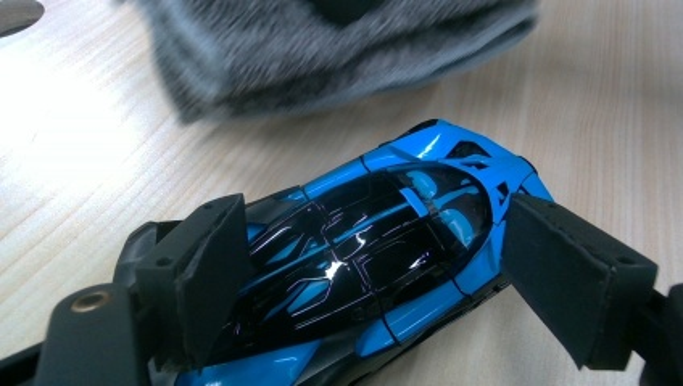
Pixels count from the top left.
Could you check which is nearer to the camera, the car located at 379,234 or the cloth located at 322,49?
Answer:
The car.
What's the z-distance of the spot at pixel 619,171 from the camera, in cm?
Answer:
16.2 centimeters.
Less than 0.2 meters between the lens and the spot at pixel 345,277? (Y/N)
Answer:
Y.
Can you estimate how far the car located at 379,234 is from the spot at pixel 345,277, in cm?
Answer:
1.7 centimeters.
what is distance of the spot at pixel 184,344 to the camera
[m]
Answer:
0.063 meters.
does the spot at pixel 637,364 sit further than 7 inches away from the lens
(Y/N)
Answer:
N.
